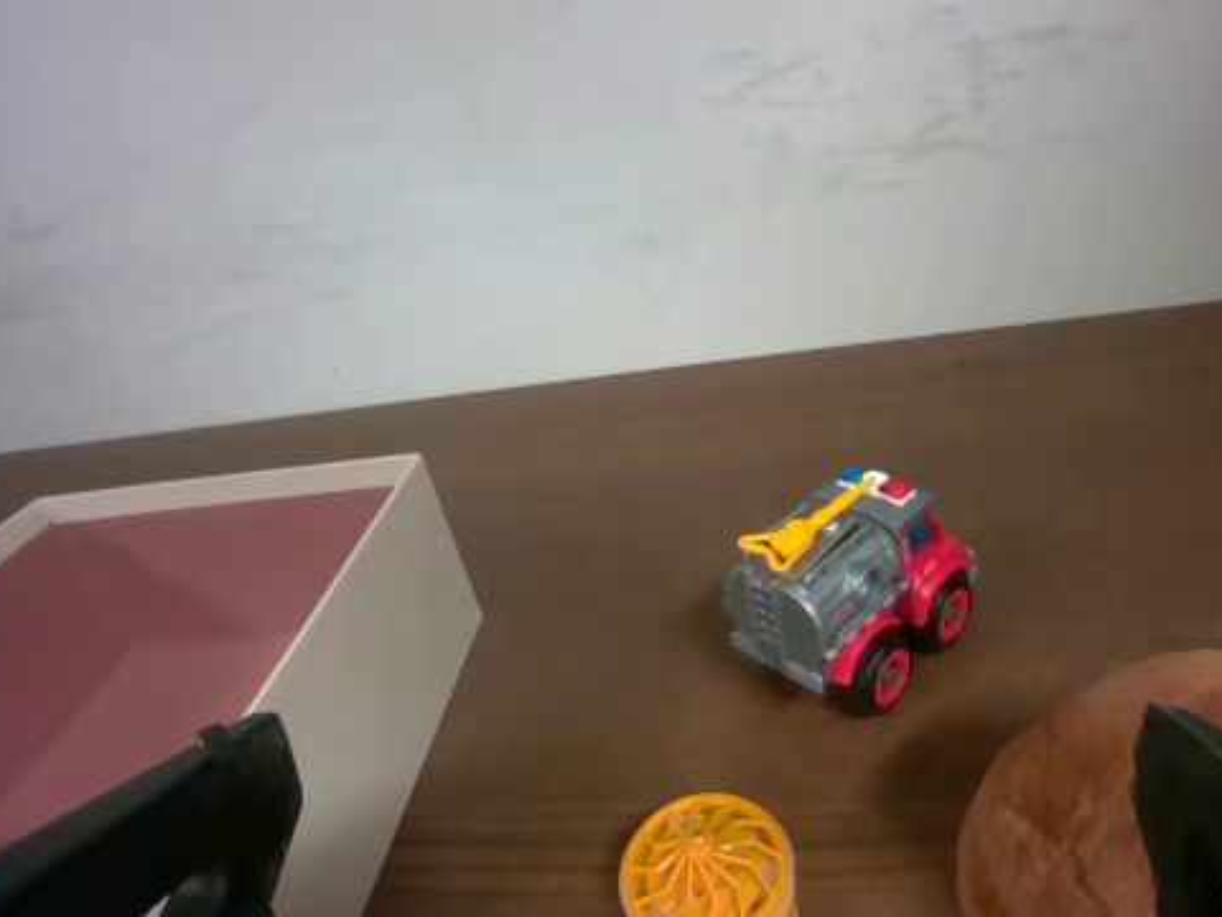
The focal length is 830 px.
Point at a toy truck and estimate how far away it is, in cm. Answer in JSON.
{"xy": [849, 597], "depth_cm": 28.9}
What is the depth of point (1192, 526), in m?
0.384
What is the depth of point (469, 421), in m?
0.612
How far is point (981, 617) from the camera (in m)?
0.354
